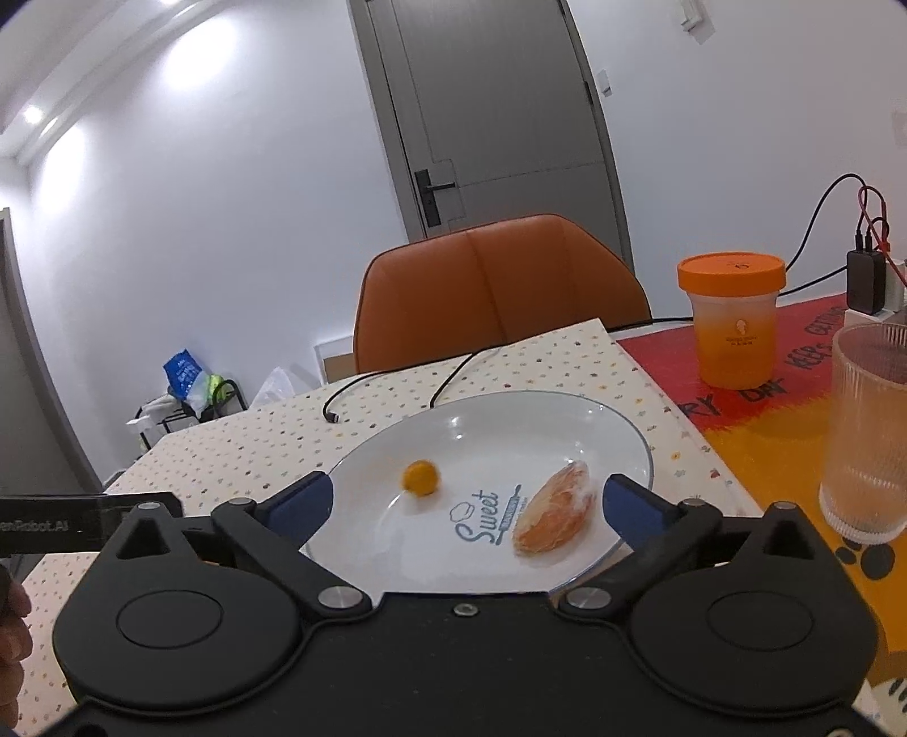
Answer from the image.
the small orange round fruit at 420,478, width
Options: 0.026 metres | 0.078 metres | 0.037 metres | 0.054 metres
0.026 metres

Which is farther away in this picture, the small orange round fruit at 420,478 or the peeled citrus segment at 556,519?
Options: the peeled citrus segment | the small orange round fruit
the small orange round fruit

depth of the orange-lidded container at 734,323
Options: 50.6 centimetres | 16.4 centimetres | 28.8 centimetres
28.8 centimetres

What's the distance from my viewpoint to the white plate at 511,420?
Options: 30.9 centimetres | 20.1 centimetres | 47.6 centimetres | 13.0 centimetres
30.9 centimetres

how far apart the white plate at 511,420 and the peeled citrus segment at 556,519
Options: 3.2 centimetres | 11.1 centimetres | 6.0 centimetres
11.1 centimetres

